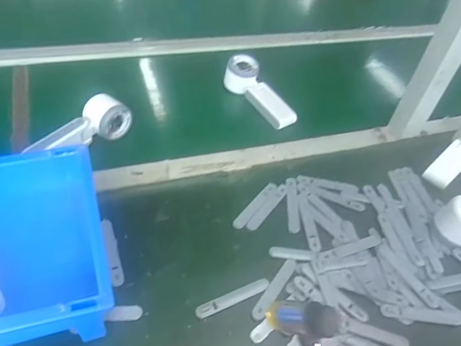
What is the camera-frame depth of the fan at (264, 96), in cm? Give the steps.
Edge pixels: (229, 58), (282, 128)
Physical span parallel to the image plane ~ 16.0 cm
Span in the image = sqrt((282 - 229)**2 + (128 - 58)**2) = 88 px
Focal length ~ 400 px
Depth = focal length * physical span / span in the image = 400 * 16.0 / 88 = 72.7 cm
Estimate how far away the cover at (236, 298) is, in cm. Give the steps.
Edge pixels: (195, 314), (269, 282)
Physical span parallel to the image plane ~ 9.4 cm
Span in the image = sqrt((269 - 195)**2 + (314 - 282)**2) = 81 px
Depth = focal length * physical span / span in the image = 400 * 9.4 / 81 = 46.4 cm
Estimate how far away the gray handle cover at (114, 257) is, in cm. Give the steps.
Edge pixels: (107, 219), (119, 286)
Physical span parallel to the image plane ~ 8.3 cm
Span in the image = sqrt((119 - 107)**2 + (286 - 219)**2) = 68 px
Depth = focal length * physical span / span in the image = 400 * 8.3 / 68 = 48.8 cm
